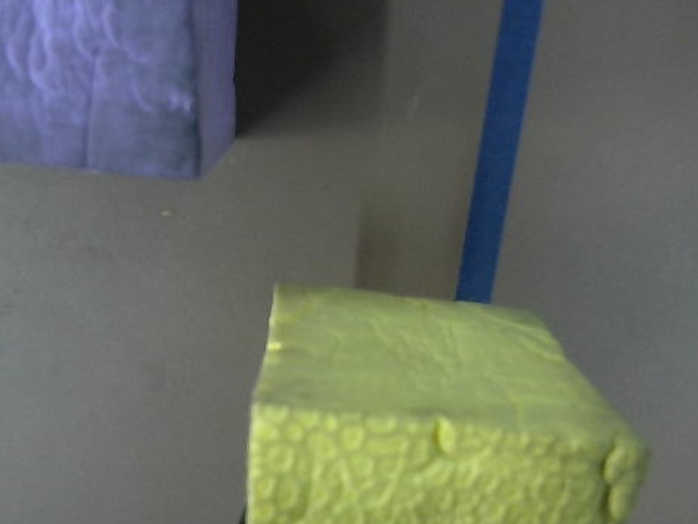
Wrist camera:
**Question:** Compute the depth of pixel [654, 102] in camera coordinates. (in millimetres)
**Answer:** 175mm.

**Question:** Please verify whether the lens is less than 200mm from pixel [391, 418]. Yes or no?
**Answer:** Yes.

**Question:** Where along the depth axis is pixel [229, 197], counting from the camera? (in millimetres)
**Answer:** 176mm.

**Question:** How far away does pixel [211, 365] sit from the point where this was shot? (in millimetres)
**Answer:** 189mm.

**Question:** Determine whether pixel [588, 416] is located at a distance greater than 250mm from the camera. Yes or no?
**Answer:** No.

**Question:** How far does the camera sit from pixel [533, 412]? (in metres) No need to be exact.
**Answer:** 0.10m.

